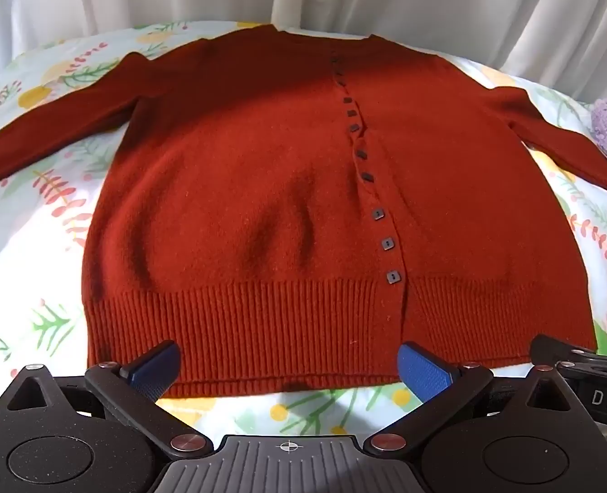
<question>How far does the surface at <235, 361> lie from the point of view of this shot in centimetres? A rough figure will do.</question>
<answer>19 cm</answer>
<question>Find the depth of the floral bedsheet at <5, 253>. (in centimetres) A rough figure will do.</question>
<answer>22 cm</answer>
<question>How much farther from the camera is the surface at <342, 95> than the surface at <518, 286> in centimetres? A rough figure will do.</question>
<answer>13 cm</answer>
<question>which one closer to camera, the surface at <395, 74> or the rust-red knitted cardigan at <268, 199>?</question>
<answer>the rust-red knitted cardigan at <268, 199></answer>
<question>distance camera the surface at <326, 224>
(in centimetres) A rough figure will do.</question>
<answer>23 cm</answer>
<question>Tell me: the surface at <487, 296> or the surface at <532, 481>, which is nearer the camera?</question>
<answer>the surface at <532, 481></answer>
